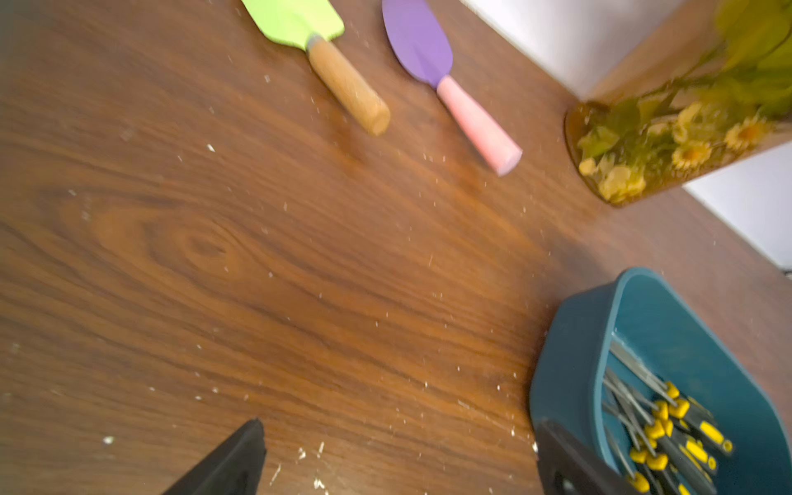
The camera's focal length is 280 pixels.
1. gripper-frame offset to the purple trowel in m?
0.023 meters right; 0.151 meters up; 0.279 meters forward
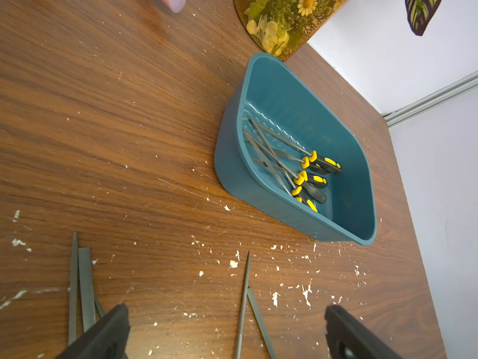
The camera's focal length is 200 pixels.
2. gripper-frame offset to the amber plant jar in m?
0.088 meters right; 0.170 meters up; 0.332 meters forward
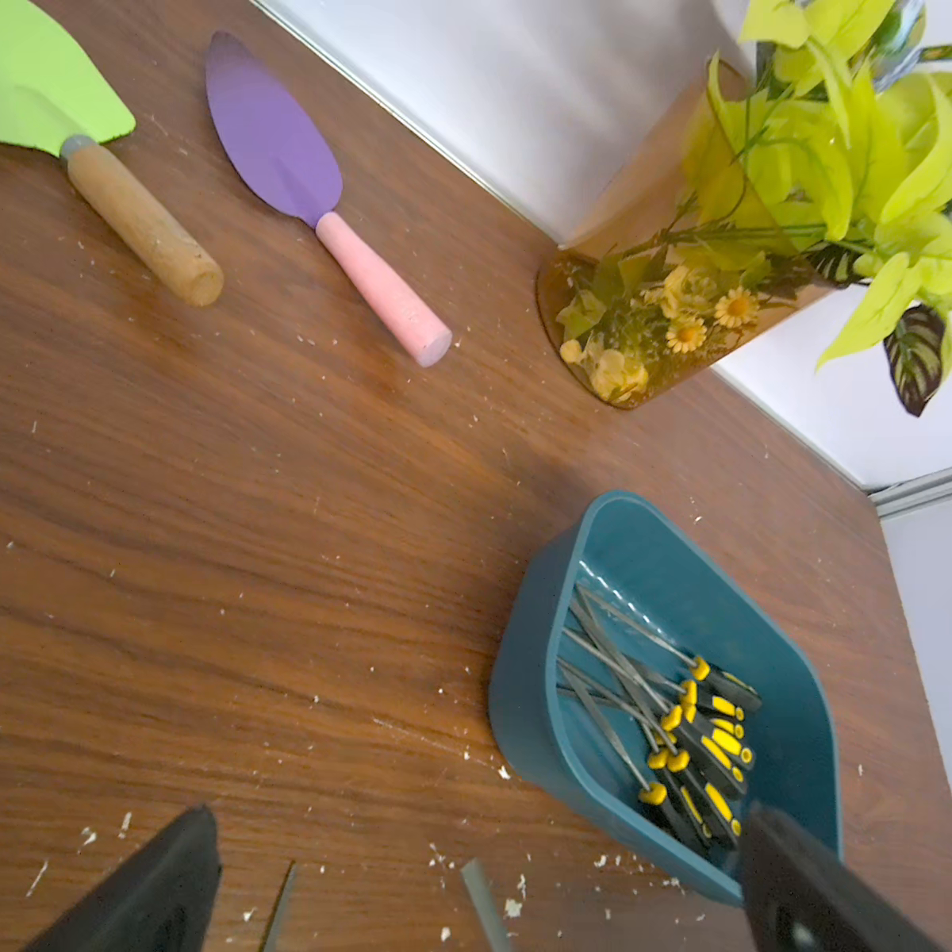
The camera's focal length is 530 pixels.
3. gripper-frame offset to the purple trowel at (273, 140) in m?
0.121 meters left; 0.132 meters up; 0.324 meters forward
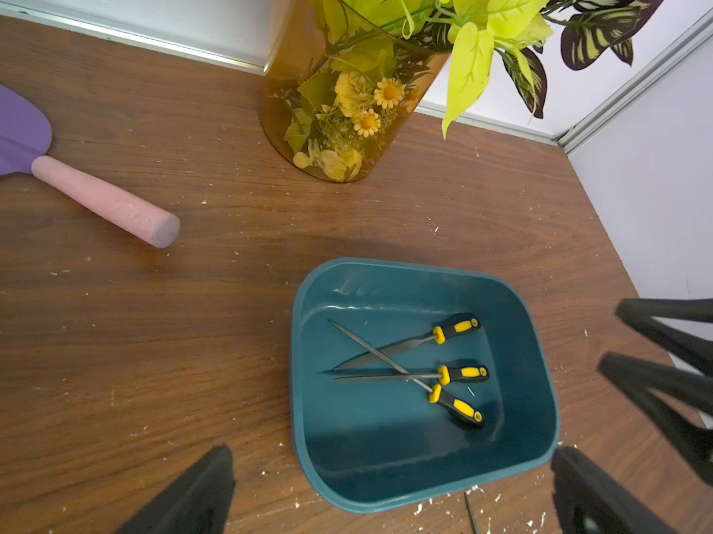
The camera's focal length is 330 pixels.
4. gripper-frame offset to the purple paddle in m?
0.280 meters left; 0.065 meters up; 0.196 meters forward
